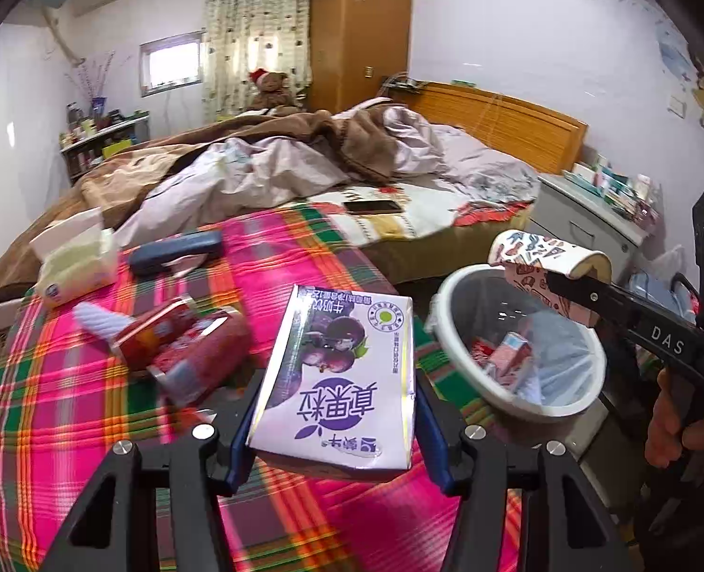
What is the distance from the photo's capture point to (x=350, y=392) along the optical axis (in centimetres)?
8.7

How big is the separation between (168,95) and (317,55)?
129.6cm

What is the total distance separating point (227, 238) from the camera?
39.7 cm

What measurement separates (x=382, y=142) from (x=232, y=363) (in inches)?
37.13

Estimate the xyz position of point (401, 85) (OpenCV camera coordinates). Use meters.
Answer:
(0.343, -1.337, 1.577)

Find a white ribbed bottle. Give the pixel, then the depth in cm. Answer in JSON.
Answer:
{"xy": [95, 318], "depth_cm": 22.5}

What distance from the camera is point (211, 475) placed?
57 millimetres

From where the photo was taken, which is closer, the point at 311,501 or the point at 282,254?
the point at 311,501

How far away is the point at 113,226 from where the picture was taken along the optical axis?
0.43 metres

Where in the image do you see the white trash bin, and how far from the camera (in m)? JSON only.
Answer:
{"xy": [521, 405], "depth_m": 0.214}

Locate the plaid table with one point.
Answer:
(83, 400)

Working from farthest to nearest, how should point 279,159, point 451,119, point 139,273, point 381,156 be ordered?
point 451,119
point 381,156
point 279,159
point 139,273

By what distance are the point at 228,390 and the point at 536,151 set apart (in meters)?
1.41

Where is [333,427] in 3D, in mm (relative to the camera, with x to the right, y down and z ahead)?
(-5, 41, 78)

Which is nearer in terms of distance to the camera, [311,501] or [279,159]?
[311,501]

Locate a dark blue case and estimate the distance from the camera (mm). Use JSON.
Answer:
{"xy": [177, 254], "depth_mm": 331}

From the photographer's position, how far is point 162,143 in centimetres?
118.7

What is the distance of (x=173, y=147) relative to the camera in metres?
1.11

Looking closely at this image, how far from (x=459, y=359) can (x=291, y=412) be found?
0.21 m

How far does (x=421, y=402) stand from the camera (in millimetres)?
91

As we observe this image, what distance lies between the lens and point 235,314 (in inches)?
8.80

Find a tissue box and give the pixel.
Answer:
[76, 264]
